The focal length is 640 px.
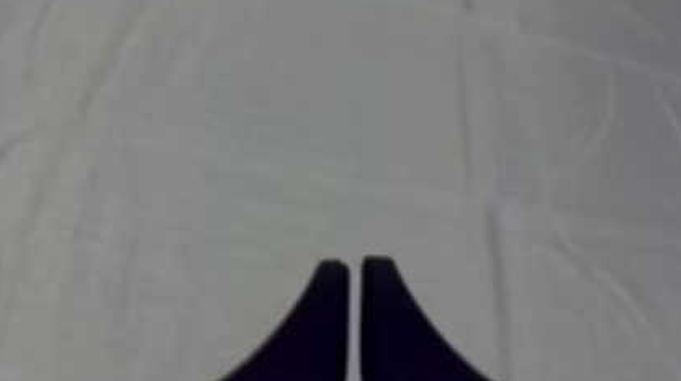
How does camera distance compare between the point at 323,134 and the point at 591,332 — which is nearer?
the point at 591,332

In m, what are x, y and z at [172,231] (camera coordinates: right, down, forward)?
(-0.082, 0.020, 0.303)

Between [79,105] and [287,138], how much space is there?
12.4cm

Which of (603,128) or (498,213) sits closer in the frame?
(498,213)

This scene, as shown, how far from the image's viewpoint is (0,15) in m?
0.379

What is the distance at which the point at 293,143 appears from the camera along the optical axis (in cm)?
35.4

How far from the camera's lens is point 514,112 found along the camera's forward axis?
40.6 cm

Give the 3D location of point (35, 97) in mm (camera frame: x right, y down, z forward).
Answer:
(-181, -53, 342)

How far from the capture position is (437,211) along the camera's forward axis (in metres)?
0.342

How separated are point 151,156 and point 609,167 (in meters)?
0.283

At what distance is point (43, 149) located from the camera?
12.60 inches

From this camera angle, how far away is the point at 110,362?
0.255m

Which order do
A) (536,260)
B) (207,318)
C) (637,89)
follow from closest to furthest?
(207,318) < (536,260) < (637,89)

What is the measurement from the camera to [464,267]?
12.71 inches

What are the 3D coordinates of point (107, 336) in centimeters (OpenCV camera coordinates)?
(-10.3, 6.4, 26.2)

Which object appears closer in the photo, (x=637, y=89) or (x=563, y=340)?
(x=563, y=340)

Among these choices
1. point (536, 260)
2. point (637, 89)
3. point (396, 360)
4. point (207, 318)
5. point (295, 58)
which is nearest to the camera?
point (396, 360)

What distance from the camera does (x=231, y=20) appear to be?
412 millimetres

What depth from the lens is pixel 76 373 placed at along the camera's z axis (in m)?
0.248

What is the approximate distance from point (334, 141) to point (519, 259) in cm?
12.2

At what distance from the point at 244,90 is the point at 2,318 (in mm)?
193

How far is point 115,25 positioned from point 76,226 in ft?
0.523

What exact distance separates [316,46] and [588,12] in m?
0.258
